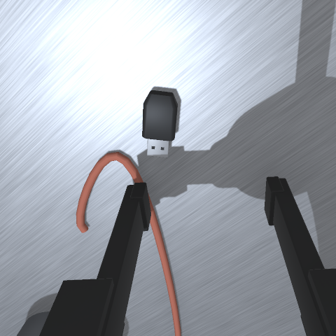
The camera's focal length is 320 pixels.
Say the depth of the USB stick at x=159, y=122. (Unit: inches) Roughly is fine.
Approximately 7 in
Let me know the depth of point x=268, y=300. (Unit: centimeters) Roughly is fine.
Approximately 25 cm
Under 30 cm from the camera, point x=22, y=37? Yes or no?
Yes
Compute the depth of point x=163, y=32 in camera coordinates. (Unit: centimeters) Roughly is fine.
Approximately 16 cm
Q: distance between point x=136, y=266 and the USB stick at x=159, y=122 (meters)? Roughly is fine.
Approximately 0.12 m
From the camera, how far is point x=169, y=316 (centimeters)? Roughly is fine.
Approximately 27 cm
